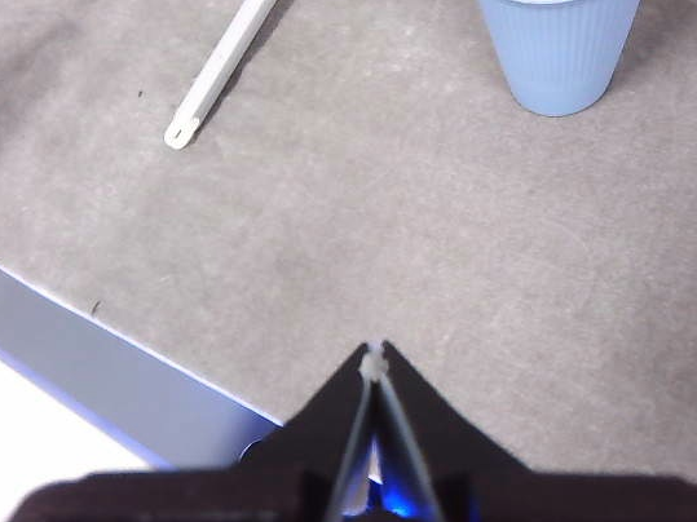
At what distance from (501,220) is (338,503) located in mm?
254

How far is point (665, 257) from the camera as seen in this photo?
0.282 metres

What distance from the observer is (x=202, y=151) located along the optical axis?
0.395m

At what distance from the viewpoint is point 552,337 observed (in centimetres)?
28.8

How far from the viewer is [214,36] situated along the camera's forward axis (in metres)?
0.424

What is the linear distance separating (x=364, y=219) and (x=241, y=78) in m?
0.145

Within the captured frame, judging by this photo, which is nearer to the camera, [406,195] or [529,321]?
[529,321]

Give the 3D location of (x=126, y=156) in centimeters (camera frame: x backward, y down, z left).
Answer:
(-41.5, -7.3, 15.5)

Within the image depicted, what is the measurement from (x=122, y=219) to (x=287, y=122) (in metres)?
0.129

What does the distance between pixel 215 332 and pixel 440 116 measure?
0.610ft

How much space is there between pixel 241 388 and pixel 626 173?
0.240m

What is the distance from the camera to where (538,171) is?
316 millimetres

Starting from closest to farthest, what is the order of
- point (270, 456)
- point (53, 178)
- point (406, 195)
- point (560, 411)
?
point (270, 456), point (560, 411), point (406, 195), point (53, 178)

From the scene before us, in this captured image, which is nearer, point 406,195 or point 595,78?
point 595,78

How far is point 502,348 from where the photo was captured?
0.966ft

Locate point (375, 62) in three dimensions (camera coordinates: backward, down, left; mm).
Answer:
(-373, -128, -18)

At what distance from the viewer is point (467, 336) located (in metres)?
0.302

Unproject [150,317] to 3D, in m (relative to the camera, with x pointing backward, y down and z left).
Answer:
(-0.368, 0.035, 0.122)

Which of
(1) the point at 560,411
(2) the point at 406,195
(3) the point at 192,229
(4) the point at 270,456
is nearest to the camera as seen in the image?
(4) the point at 270,456

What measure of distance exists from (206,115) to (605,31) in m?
0.259

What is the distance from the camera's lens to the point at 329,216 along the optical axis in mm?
349

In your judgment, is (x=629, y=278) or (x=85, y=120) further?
(x=85, y=120)

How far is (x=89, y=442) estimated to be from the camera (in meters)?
0.362
